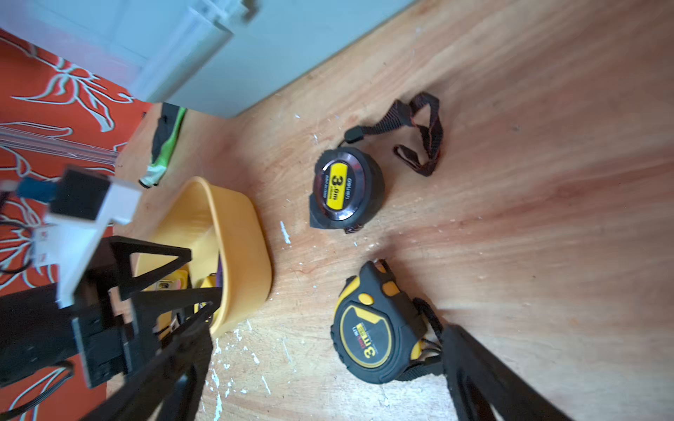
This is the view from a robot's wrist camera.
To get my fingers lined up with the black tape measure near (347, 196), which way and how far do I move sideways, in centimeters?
right 1.2 cm

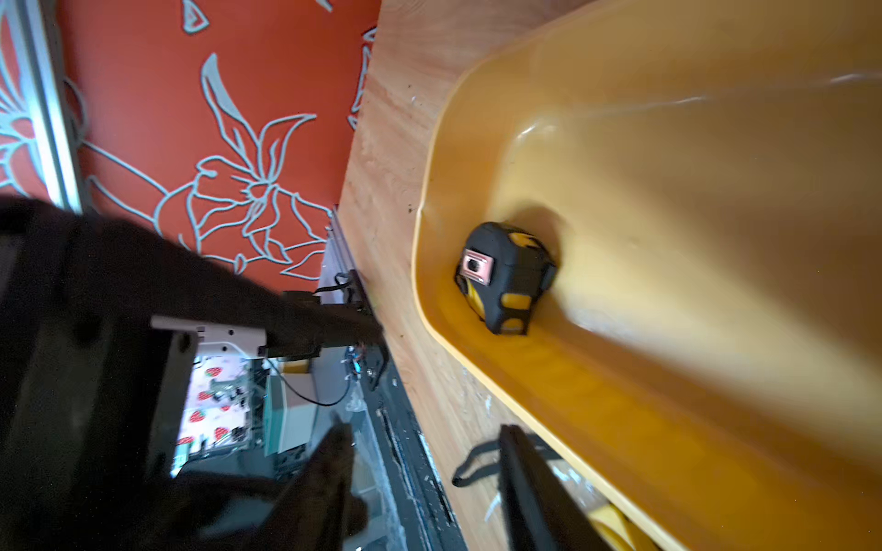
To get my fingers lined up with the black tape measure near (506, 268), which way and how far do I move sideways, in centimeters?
right 4.5 cm

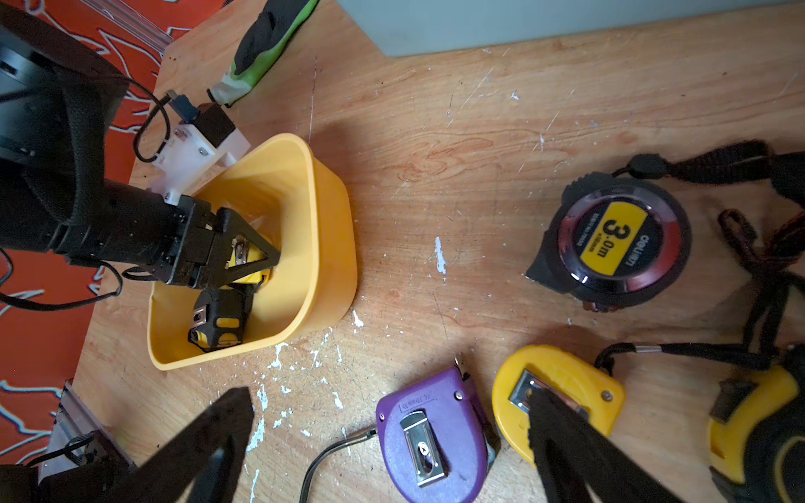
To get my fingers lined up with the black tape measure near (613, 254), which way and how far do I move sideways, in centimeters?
right 10.5 cm

